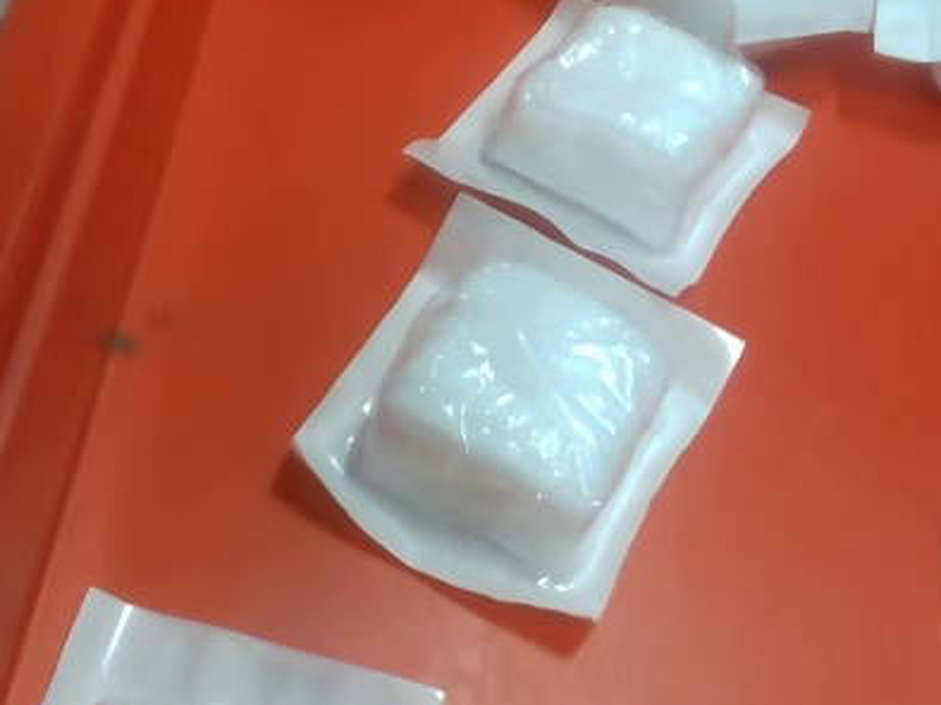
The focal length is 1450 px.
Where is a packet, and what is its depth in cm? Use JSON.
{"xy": [512, 417], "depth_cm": 27.9}
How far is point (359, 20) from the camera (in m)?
0.38
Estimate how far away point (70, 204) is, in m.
0.25
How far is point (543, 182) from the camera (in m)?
0.34
